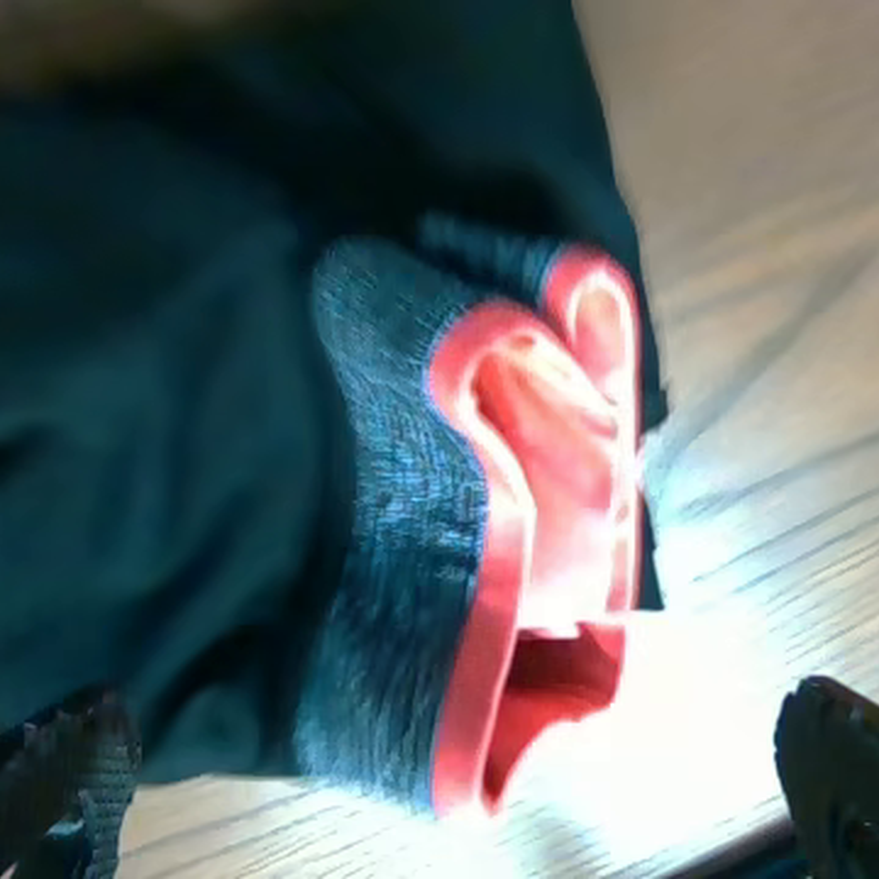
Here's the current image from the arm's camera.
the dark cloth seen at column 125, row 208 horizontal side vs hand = left
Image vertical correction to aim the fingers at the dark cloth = up
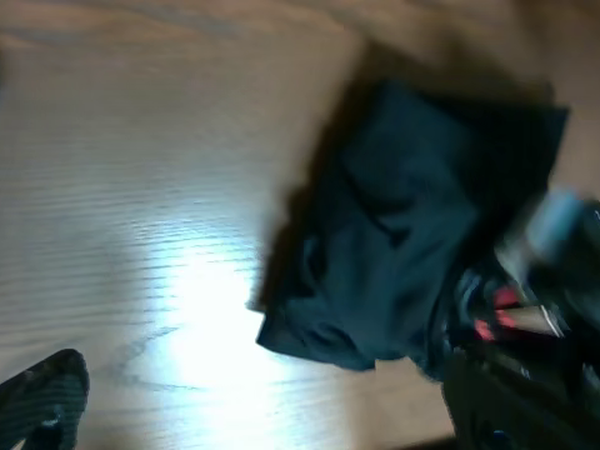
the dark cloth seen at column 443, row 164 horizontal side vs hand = right
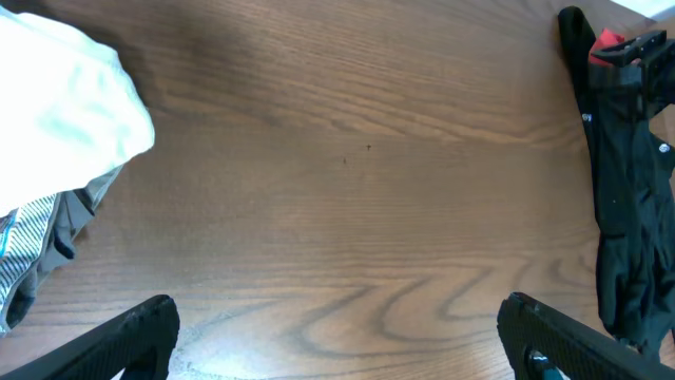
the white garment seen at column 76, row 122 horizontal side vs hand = left
